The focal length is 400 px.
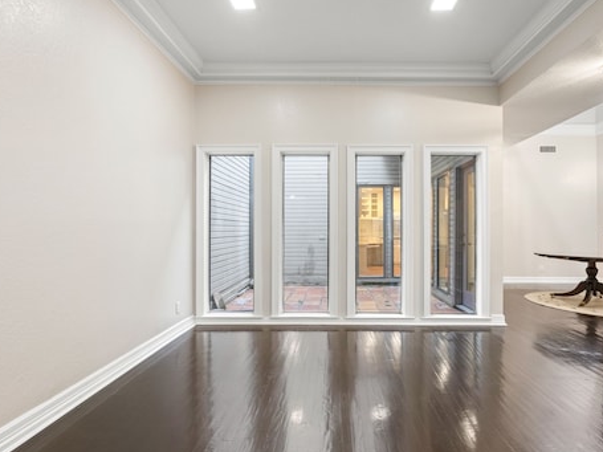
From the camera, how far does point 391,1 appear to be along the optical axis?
354 centimetres

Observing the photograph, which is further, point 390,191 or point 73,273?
point 390,191

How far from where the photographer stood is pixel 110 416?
2.74 metres

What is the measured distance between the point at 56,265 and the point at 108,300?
0.67m

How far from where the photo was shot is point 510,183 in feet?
26.2

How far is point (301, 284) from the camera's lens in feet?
17.4

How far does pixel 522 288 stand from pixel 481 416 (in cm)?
626

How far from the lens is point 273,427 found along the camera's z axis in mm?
2459

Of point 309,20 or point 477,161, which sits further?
point 477,161

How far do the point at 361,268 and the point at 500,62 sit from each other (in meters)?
3.00

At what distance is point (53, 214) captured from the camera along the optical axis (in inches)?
108

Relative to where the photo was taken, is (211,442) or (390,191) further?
(390,191)

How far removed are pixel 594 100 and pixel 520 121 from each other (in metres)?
1.00

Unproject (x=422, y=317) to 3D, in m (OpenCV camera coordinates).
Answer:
(1.56, 1.17, 4.97)

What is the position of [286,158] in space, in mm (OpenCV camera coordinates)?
(-170, -877, 5267)

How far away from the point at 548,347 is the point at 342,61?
3.97 metres

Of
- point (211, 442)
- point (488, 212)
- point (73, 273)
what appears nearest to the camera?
point (211, 442)

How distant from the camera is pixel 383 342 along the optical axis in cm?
428

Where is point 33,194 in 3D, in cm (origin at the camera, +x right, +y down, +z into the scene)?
(-159, -19, 258)

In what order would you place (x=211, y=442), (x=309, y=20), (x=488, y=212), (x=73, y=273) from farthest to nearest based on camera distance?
(x=488, y=212), (x=309, y=20), (x=73, y=273), (x=211, y=442)

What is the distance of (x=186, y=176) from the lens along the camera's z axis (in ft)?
16.6

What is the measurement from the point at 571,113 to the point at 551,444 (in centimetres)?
475

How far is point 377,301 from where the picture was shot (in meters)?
5.25
